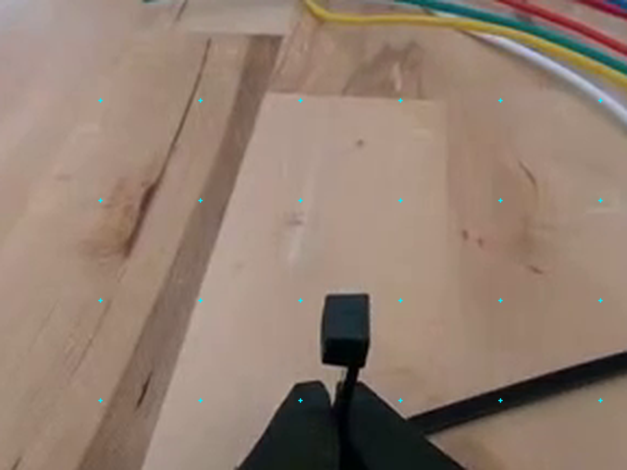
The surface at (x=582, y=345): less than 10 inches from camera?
Yes
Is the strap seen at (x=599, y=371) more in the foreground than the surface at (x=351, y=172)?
Yes
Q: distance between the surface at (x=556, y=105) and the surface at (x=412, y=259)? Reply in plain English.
Looks like 3 inches.
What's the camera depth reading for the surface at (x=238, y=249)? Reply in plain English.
The surface at (x=238, y=249) sits about 6 inches away.
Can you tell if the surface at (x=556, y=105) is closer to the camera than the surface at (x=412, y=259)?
No
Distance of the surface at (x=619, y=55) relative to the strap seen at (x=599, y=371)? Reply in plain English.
Just about 5 inches.
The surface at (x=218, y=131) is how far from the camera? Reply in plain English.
About 7 inches from the camera.
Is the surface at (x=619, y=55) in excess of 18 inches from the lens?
No
